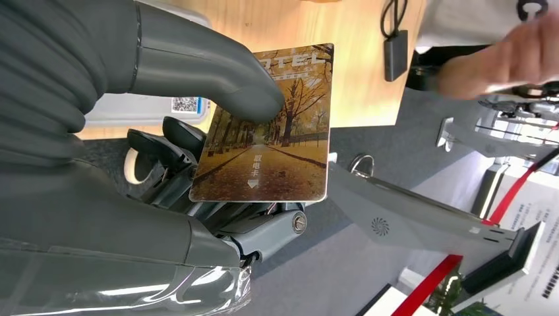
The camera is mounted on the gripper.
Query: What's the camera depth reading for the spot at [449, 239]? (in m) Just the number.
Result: 1.21
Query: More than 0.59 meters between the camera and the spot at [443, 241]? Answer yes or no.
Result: Yes
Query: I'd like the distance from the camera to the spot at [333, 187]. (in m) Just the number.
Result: 1.63
